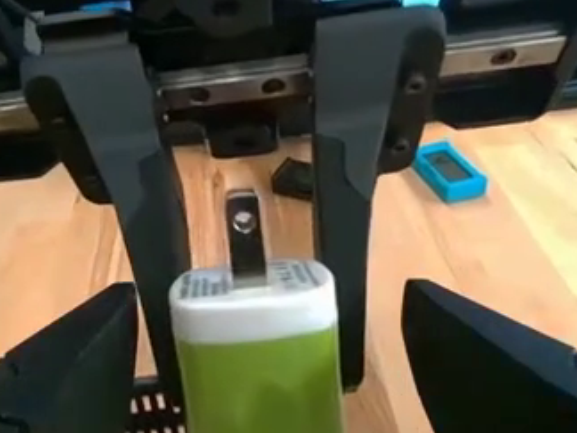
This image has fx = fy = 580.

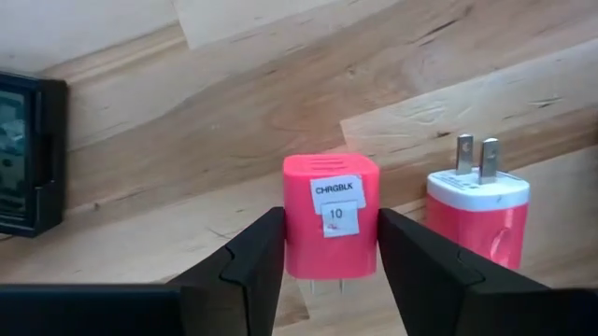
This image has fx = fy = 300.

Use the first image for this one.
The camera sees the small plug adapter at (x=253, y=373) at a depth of 9.0 cm.
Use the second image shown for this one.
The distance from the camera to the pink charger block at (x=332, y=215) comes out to 9.8 cm.
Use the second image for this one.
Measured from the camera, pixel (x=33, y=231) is 11.9 cm away.
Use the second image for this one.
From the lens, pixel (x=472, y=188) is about 11.3 cm away.
